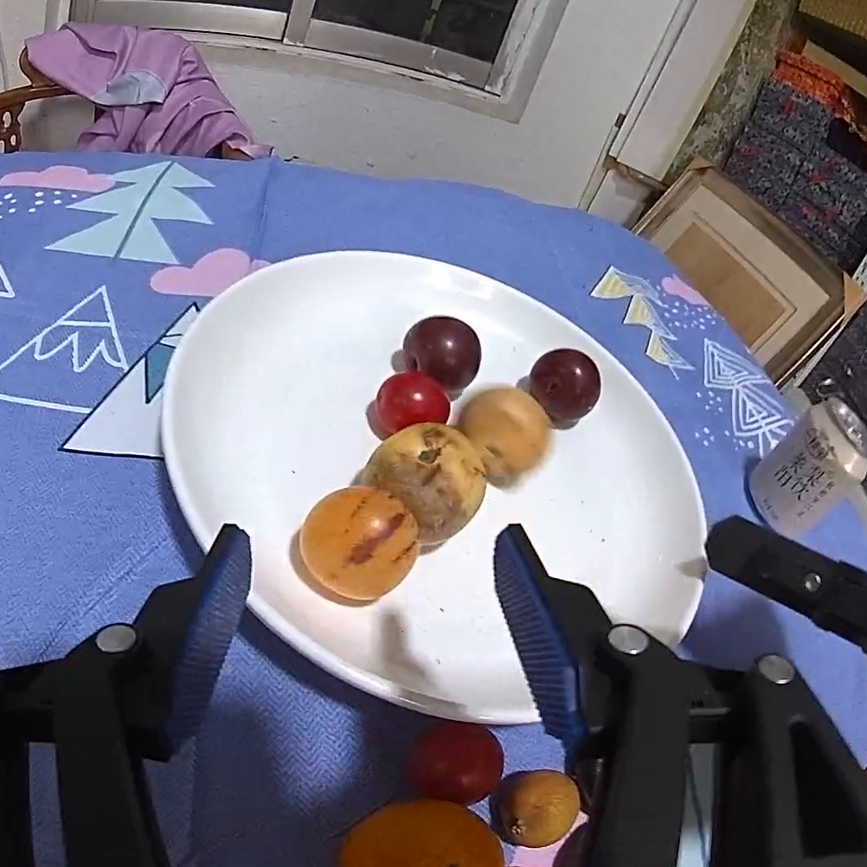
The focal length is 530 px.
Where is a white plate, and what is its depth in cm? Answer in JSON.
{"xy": [280, 368], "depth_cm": 25.0}
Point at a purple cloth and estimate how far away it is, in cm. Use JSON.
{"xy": [150, 86], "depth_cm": 72.1}
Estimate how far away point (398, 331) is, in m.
0.294
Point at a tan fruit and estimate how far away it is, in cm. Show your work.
Position in the image: (429, 465)
Endpoints: (390, 436), (470, 517)
Apparent size = sqrt((470 - 390)**2 + (517 - 436)**2) = 114 px
True size ~ 4.2 cm
Depth = focal length * true size / apparent size = 530 * 4.2 / 114 = 19.5 cm
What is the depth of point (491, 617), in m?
0.191
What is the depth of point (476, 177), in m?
1.292
